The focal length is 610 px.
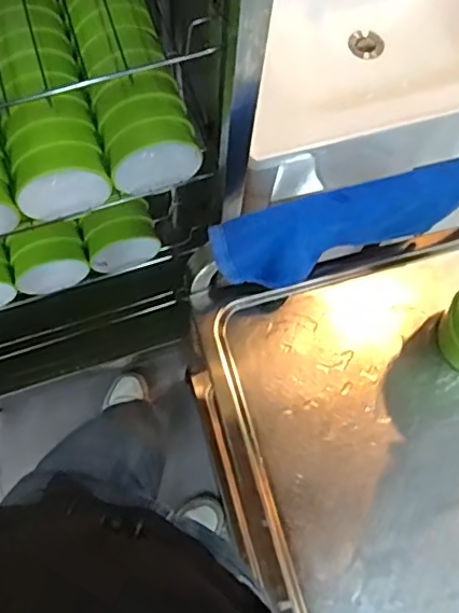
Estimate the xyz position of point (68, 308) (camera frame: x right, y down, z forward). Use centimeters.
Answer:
(-31.4, 0.3, 118.0)

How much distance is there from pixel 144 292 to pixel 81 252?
13.65 inches

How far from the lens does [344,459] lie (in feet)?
2.327

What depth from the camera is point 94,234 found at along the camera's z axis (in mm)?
868

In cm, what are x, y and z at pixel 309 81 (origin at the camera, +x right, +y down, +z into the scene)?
(14.1, -39.6, 104.4)

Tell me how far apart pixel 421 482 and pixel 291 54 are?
0.701 meters

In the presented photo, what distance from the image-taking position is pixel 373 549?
68.3 cm

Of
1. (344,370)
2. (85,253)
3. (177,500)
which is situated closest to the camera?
(344,370)

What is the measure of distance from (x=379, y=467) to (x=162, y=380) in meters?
0.725

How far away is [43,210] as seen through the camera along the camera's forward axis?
0.712 m

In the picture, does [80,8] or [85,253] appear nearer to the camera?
[80,8]

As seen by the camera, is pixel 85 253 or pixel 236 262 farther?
pixel 85 253

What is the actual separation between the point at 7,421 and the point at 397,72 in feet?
3.446

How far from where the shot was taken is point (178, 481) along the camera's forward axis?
1376mm

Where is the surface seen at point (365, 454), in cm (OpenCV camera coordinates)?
(15.1, 16.2, 71.0)

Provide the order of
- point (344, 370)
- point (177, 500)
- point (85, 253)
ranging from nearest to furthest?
1. point (344, 370)
2. point (85, 253)
3. point (177, 500)

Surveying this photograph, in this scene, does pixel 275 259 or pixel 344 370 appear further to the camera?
pixel 344 370

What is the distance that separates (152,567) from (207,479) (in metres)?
0.879

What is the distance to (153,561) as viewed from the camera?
50.6 centimetres

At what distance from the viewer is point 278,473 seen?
2.315 feet

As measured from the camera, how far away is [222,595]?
0.521 meters

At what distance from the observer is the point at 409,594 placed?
0.672 metres

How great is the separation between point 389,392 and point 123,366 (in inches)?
28.57
